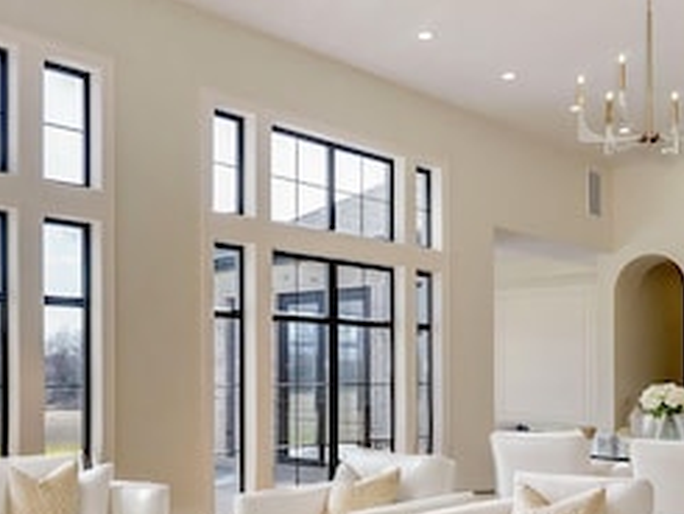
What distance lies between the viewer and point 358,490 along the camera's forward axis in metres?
4.04

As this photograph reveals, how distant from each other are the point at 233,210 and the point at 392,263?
1688mm

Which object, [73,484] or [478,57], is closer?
[73,484]

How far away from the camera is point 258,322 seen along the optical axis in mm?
6513

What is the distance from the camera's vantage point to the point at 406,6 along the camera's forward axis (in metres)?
6.24

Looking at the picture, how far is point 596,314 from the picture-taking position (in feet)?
33.7

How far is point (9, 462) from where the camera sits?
417cm

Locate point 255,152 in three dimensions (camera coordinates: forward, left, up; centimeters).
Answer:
(667, 64, 74)

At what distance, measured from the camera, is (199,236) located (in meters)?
6.14

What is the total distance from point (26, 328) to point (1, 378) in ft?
1.10

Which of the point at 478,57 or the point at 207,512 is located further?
the point at 478,57

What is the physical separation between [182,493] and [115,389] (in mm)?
899

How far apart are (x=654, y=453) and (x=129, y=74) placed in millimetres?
3960

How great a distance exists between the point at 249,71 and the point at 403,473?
3.58 metres

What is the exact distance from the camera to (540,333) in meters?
10.8

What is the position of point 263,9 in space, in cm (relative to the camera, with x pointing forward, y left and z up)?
(631, 53, 166)

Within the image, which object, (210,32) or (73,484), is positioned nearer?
(73,484)

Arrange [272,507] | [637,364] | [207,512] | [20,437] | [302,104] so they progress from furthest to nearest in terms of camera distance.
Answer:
[637,364] → [302,104] → [207,512] → [20,437] → [272,507]

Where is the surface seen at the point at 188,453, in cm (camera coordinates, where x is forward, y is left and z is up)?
(592, 105, -136)

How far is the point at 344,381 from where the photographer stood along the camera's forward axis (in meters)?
7.38

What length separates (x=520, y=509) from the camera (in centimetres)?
339

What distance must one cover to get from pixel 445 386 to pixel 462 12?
10.7ft

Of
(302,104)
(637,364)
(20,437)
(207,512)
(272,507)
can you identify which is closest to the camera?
(272,507)
